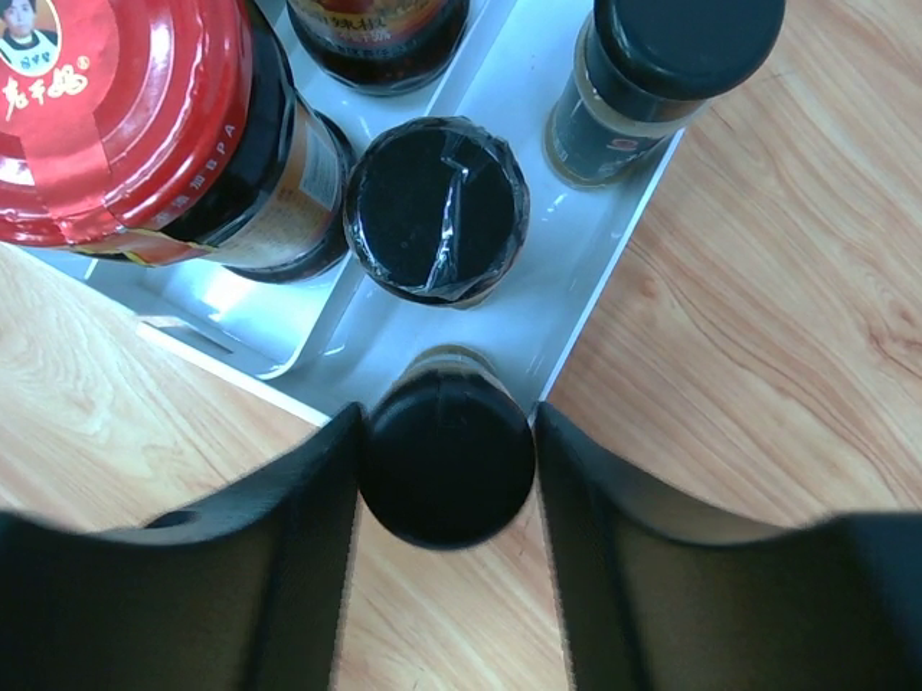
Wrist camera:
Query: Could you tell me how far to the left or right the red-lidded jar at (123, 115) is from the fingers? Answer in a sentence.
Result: The horizontal offset in the image from the tool tip to the red-lidded jar at (123, 115) is 52 mm to the left.
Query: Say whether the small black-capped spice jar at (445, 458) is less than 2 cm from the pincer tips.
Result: no
